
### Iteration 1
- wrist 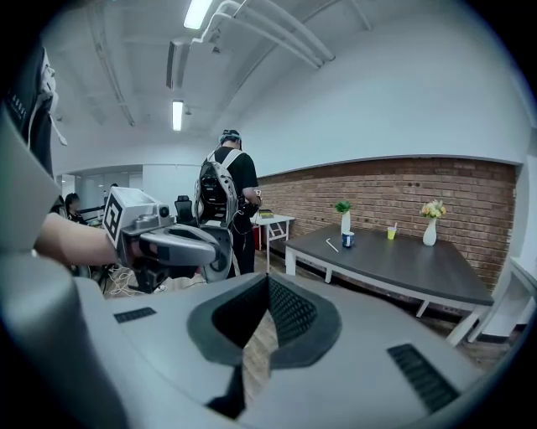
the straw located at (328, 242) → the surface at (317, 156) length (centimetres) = 99
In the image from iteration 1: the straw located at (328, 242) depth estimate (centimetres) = 85
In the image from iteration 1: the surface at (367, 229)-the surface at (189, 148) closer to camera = surface at (367, 229)

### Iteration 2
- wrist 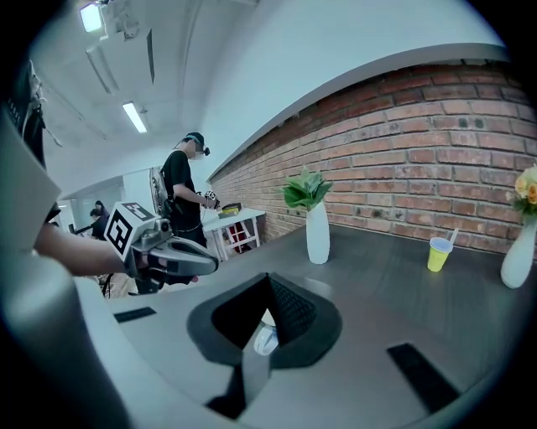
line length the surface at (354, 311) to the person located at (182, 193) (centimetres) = 100
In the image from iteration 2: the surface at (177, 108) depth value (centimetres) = 208
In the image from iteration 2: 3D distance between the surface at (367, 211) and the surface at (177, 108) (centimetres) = 386

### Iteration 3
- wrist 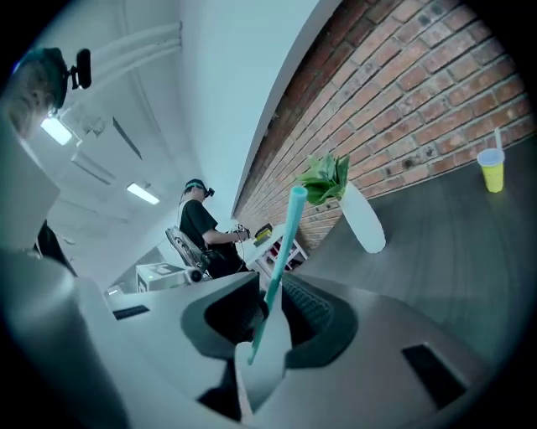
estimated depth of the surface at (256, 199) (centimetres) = 170

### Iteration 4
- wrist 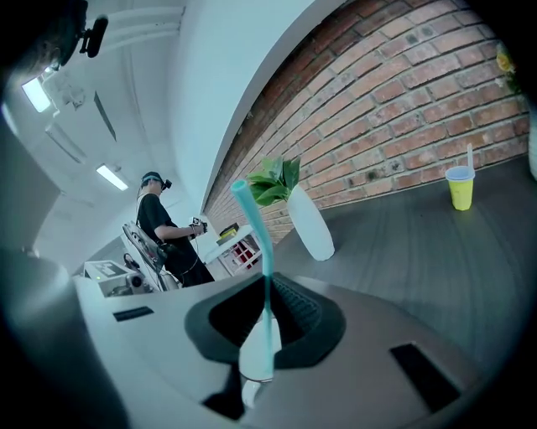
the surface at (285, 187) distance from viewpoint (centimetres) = 26
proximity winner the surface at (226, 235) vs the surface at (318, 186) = surface at (318, 186)
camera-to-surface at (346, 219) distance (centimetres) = 42
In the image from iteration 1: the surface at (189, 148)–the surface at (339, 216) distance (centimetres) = 440

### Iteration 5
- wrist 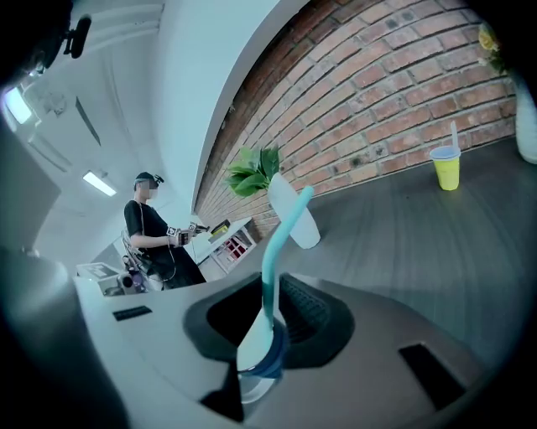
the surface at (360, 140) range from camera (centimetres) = 36
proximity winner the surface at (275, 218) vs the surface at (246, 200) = surface at (275, 218)
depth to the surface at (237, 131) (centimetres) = 71
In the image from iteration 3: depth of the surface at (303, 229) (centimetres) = 119
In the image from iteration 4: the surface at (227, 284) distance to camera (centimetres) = 8
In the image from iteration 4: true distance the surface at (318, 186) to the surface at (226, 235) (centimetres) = 103
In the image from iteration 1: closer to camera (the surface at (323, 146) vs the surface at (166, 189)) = surface at (323, 146)
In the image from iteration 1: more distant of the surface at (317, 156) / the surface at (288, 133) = surface at (288, 133)
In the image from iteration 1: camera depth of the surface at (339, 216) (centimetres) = 132
